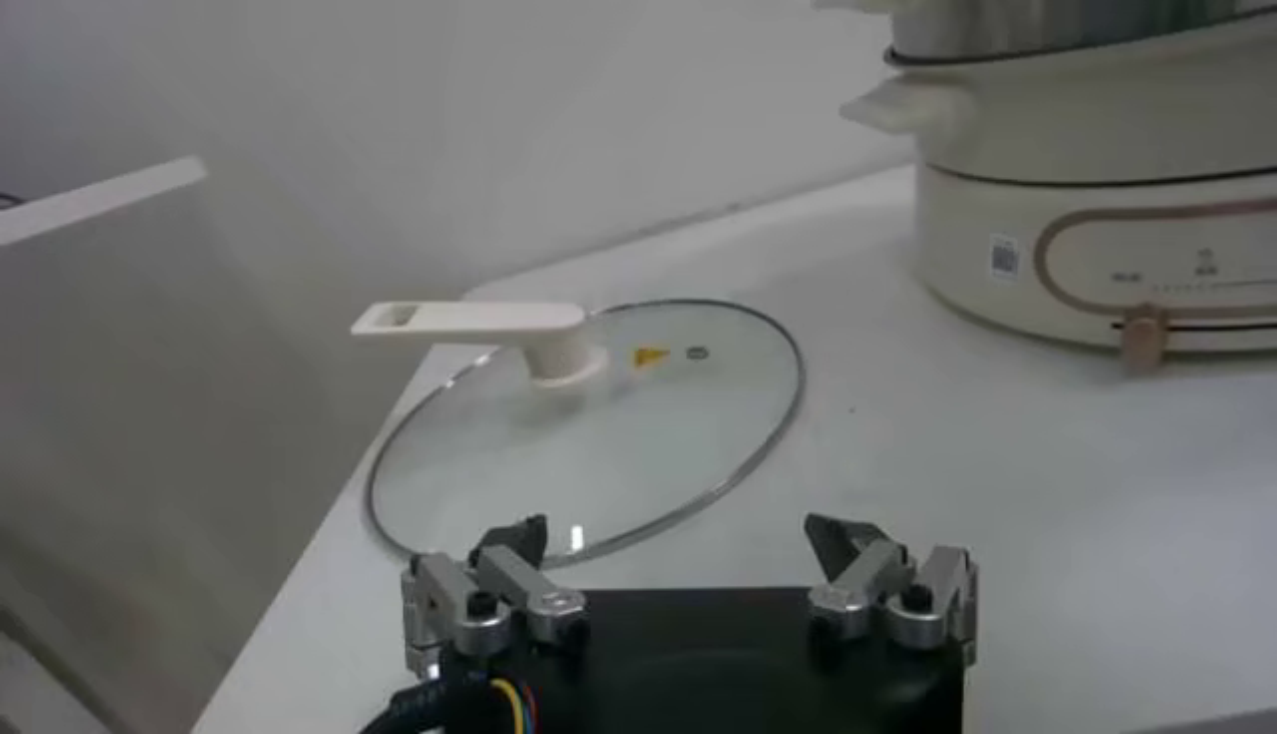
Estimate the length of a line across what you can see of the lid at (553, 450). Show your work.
Physical span ≈ 27.2 cm
Edges: (371, 519), (801, 358)
Span in pixels = √((801 - 371)² + (519 - 358)²) = 459 px
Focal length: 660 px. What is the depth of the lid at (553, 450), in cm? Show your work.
Distance from the camera = focal length · physical span / span in pixels = 660 · 27.2 / 459 = 39.1 cm
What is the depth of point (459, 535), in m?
0.344
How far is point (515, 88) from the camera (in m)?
0.652
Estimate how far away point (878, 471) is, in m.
0.301
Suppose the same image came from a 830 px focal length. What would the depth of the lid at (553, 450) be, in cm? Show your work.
Distance from the camera = focal length · physical span / span in pixels = 830 · 27.2 / 459 = 49.2 cm
